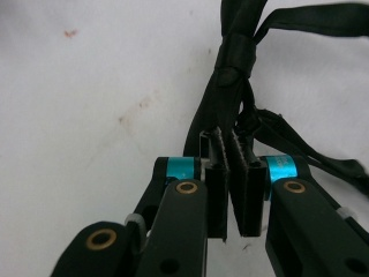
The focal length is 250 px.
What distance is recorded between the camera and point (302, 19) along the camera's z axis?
0.365ft

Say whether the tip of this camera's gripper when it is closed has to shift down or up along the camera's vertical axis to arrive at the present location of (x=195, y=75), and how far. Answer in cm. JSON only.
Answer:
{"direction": "up", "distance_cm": 4.6}

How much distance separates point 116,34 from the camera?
187 mm

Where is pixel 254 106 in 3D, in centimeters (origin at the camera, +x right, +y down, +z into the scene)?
(3.1, -1.4, 10.8)

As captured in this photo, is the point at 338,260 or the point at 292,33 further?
the point at 292,33

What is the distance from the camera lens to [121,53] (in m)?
0.179

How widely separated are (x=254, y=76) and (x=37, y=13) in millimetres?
190

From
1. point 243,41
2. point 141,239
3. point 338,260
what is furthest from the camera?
point 243,41

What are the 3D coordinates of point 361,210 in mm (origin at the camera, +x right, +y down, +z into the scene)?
(83, 34, 112)

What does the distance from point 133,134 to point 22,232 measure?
83mm

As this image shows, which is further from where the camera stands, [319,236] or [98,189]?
[98,189]

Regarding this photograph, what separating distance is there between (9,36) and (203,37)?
0.534ft

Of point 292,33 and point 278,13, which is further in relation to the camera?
point 292,33

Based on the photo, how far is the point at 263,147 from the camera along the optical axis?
0.123 meters

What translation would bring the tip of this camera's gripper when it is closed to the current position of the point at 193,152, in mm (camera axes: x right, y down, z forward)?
(-11, 0, 7)

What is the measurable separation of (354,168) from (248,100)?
0.061m

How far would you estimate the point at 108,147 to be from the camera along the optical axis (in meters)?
0.154

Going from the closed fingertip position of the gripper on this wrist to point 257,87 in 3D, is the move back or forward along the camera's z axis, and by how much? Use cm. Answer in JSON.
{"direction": "forward", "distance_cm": 3.5}

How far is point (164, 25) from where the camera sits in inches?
7.07

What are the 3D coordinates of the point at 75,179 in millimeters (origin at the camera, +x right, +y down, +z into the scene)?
(-64, 24, 151)

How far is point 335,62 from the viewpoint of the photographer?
14.2cm

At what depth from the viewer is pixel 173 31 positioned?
0.176 metres

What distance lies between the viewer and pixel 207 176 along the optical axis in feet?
0.263

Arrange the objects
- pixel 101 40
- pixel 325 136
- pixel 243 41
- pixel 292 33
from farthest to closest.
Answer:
1. pixel 101 40
2. pixel 292 33
3. pixel 325 136
4. pixel 243 41

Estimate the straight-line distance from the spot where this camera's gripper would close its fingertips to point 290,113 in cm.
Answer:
5.5

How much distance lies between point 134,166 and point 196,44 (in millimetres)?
90
